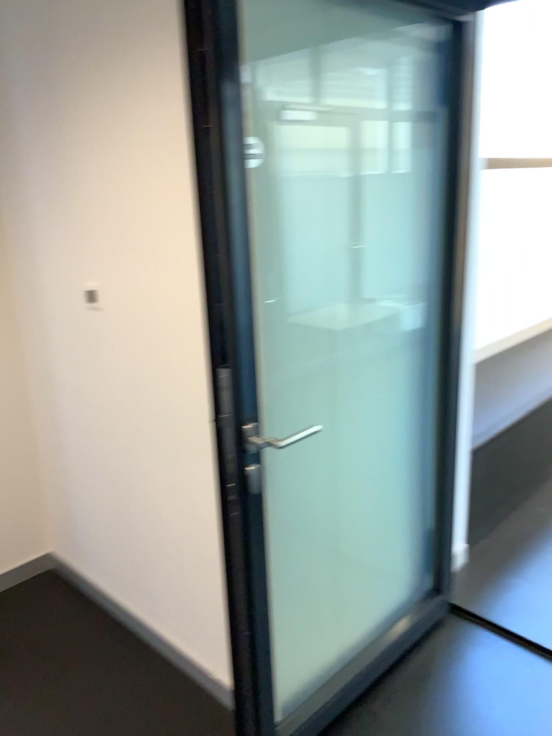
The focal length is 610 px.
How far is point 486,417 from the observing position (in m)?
2.75

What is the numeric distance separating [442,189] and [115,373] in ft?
3.94

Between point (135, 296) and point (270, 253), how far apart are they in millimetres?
531

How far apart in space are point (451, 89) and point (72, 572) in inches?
93.7

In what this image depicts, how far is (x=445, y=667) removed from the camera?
2.03m

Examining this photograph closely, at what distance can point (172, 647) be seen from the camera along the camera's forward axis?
6.97 feet

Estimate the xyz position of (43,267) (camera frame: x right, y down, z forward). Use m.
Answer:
(-0.83, -0.33, 2.20)

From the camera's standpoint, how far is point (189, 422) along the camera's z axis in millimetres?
1763

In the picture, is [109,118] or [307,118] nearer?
[307,118]

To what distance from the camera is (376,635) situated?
2.00m

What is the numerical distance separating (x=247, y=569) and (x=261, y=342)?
0.54m

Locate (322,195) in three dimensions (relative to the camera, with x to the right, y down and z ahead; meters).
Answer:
(0.12, -0.42, 1.58)

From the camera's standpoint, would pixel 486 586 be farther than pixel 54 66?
Yes

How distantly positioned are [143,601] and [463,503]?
1.31 m

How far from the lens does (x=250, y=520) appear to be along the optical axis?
1406 millimetres

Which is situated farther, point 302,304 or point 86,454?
point 86,454

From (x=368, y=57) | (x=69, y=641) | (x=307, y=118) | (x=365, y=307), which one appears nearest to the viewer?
(x=307, y=118)

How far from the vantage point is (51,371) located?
235 cm

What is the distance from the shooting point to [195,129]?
1.18 meters

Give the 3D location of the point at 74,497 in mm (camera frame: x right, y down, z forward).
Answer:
(-806, 554, 2471)

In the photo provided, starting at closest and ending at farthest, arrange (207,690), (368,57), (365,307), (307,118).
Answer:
(307,118), (368,57), (365,307), (207,690)

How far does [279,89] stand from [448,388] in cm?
114

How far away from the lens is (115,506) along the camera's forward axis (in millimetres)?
2230
